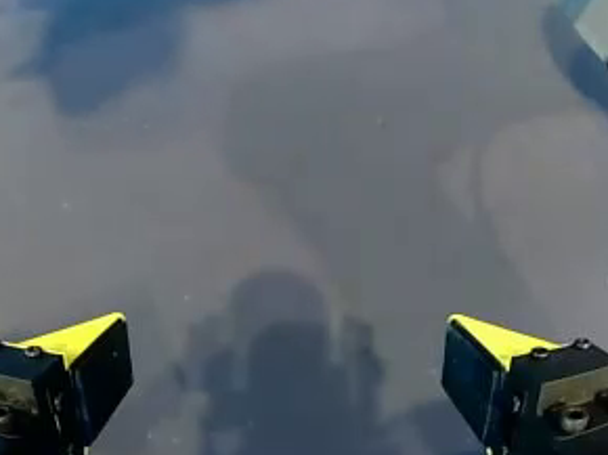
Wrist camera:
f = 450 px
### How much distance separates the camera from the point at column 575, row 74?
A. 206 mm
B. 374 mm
B

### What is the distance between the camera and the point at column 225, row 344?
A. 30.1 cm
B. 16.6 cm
A

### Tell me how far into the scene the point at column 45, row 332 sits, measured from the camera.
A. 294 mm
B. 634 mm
A

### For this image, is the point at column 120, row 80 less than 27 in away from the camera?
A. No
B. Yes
B

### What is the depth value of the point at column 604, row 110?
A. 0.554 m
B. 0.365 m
B

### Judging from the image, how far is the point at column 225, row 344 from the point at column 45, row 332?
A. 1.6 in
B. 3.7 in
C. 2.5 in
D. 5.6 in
D

